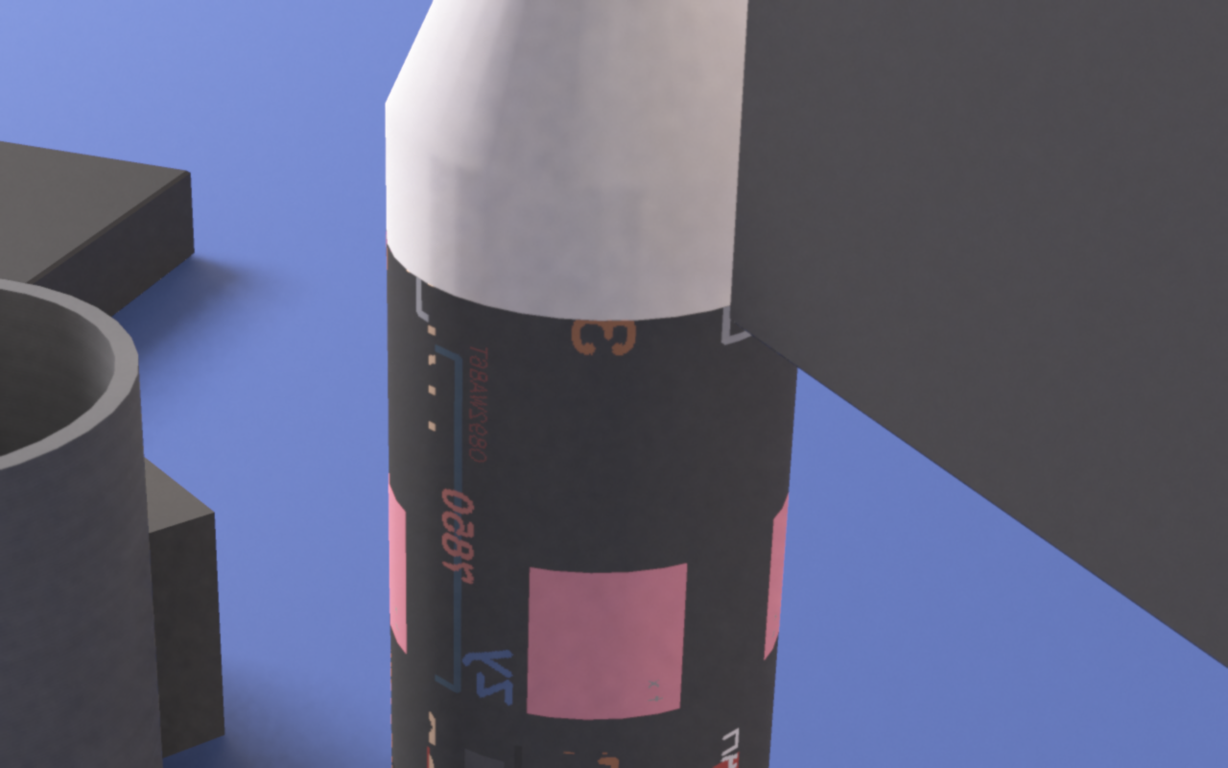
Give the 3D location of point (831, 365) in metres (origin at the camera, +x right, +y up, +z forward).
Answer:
(0.026, 0.002, 0.285)

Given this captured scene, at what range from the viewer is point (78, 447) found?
0.979 feet

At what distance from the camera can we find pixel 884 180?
0.268 meters

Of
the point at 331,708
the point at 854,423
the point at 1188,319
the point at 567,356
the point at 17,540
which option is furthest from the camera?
the point at 854,423

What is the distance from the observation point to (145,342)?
1.855ft

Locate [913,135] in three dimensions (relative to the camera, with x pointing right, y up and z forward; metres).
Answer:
(0.032, 0.027, 0.261)

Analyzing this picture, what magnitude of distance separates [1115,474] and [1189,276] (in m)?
0.025

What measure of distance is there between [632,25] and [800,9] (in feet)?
0.119

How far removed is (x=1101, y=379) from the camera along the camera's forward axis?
9.51 inches

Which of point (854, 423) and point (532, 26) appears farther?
point (854, 423)

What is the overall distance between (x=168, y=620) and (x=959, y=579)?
161 mm

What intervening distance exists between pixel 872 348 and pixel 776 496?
0.073 m

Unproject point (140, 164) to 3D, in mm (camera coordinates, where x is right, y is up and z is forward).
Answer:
(-118, 55, 604)

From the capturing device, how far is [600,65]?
0.307 meters

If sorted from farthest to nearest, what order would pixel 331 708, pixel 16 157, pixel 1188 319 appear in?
pixel 16 157 > pixel 331 708 > pixel 1188 319

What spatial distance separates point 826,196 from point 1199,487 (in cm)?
6.5

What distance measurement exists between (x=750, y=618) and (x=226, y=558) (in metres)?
0.160

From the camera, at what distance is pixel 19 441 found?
0.347 metres

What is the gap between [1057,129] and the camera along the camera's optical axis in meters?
0.240

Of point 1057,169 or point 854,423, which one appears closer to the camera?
point 1057,169

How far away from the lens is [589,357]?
317 mm

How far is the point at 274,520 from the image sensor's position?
0.491 m

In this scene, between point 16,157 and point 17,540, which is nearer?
point 17,540
